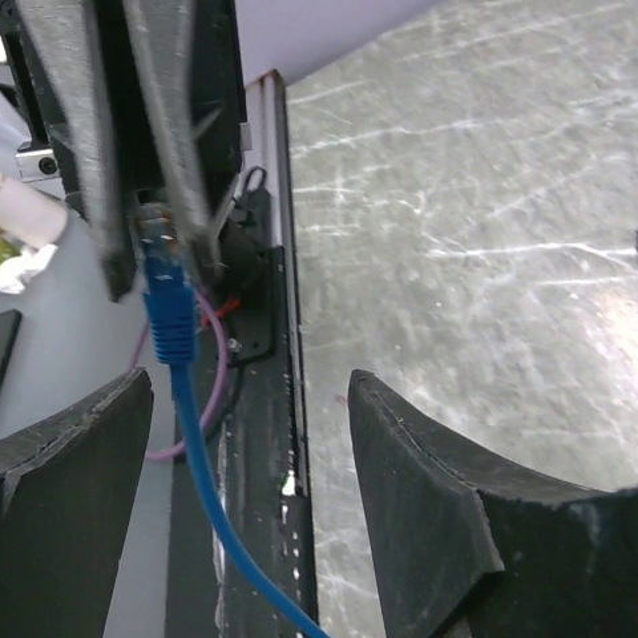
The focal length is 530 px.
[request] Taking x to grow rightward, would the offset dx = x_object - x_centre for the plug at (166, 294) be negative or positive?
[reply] negative
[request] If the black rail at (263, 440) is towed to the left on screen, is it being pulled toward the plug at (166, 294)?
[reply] yes
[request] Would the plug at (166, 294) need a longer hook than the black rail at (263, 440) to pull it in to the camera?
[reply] no
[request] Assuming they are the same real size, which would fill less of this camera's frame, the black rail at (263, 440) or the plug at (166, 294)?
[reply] the black rail
